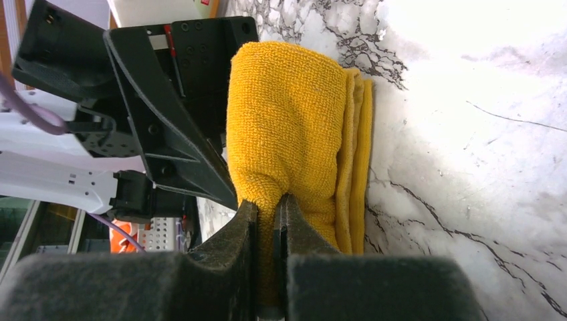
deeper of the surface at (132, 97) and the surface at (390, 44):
the surface at (132, 97)
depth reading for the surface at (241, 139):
131 millimetres
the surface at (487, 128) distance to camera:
105 millimetres
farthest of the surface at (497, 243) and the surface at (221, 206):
the surface at (221, 206)
